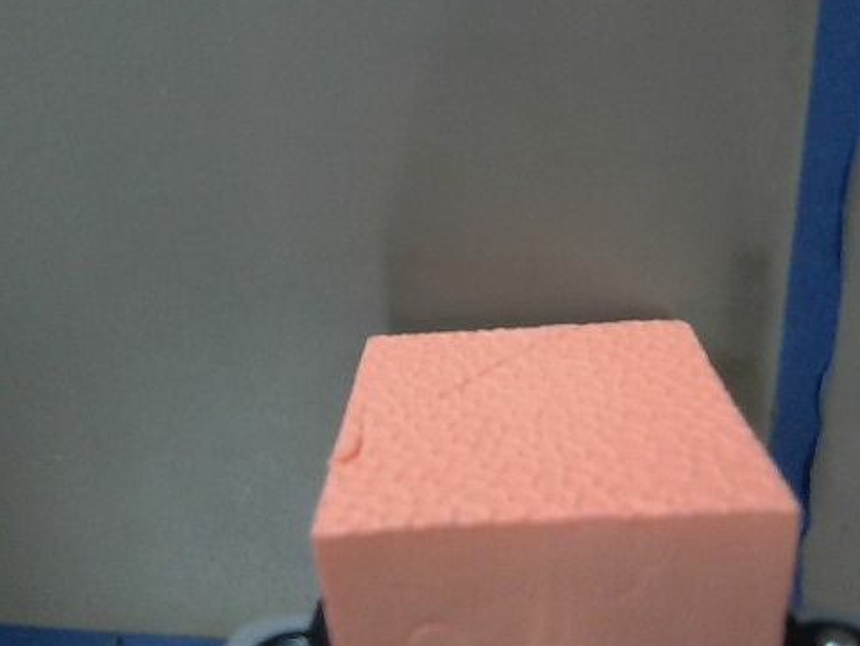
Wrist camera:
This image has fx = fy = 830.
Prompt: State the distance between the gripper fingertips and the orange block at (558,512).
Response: approx 0.066 m

